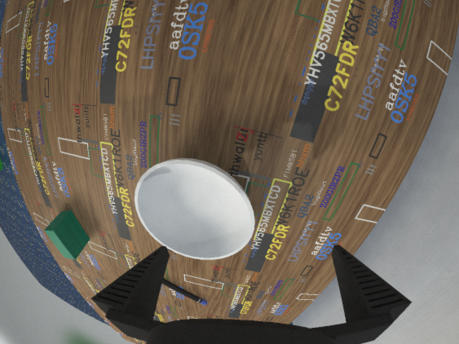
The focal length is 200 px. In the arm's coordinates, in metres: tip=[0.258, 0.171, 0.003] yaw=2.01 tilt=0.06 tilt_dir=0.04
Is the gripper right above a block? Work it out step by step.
Block: pixel (68, 235)
Going straight down, the gripper lands at: (251, 215)
Error right in the image ≈ -0.263 m
Error up in the image ≈ -0.049 m
Image right, in the arm's axes = (cos(yaw), sin(yaw)) = (cos(2.01), sin(2.01)) = (-0.425, 0.905)
Image up, in the arm's axes = (-sin(yaw), cos(yaw)) = (-0.905, -0.425)
Move = error right × image right + error up × image up = -0.263 × (-0.425, 0.905) + (-0.049) × (-0.905, -0.425) = (0.156, -0.217) m
Target = tip + move = (0.258, 0.171) + (0.156, -0.217) = (0.414, -0.046) m
Distance to move = √(0.156² + (-0.217)²) = 0.267 m
Lined up (within 0.02 m)? 0.267 ≥ 0.02, so no
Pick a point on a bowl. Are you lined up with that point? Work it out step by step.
Bowl: pixel (194, 209)
Going straight down, the gripper lands at: (251, 215)
Error right in the image ≈ -0.057 m
Error up in the image ≈ -0.015 m (measured parallel to the ground, though from here the point appears above the landing spot)
Image right, in the arm's axes = (cos(yaw), sin(yaw)) = (cos(2.01), sin(2.01)) = (-0.425, 0.905)
Image up, in the arm's axes = (-sin(yaw), cos(yaw)) = (-0.905, -0.425)
Move = error right × image right + error up × image up = -0.057 × (-0.425, 0.905) + (-0.015) × (-0.905, -0.425) = (0.038, -0.045) m
Target = tip + move = (0.258, 0.171) + (0.038, -0.045) = (0.296, 0.126) m
Distance to move = √(0.038² + (-0.045)²) = 0.059 m
Lined up (within 0.02 m)? 0.059 ≥ 0.02, so no
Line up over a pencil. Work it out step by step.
Pencil: pixel (183, 292)
Going straight down, the gripper lands at: (251, 215)
Error right in the image ≈ -0.118 m
Error up in the image ≈ -0.180 m
Image right, in the arm's axes = (cos(yaw), sin(yaw)) = (cos(2.01), sin(2.01)) = (-0.425, 0.905)
Image up, in the arm's axes = (-sin(yaw), cos(yaw)) = (-0.905, -0.425)
Move = error right × image right + error up × image up = -0.118 × (-0.425, 0.905) + (-0.180) × (-0.905, -0.425) = (0.213, -0.030) m
Target = tip + move = (0.258, 0.171) + (0.213, -0.030) = (0.471, 0.141) m
Distance to move = √(0.213² + (-0.030)²) = 0.215 m
Lined up to begin with (within 0.02 m)? 0.215 ≥ 0.02, so no
